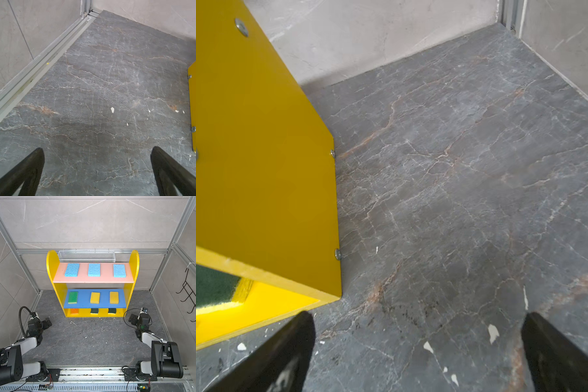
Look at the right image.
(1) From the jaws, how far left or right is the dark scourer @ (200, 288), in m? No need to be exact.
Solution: 0.18 meters to the left
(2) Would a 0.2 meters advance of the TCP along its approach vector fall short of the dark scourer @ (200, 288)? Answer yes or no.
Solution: no
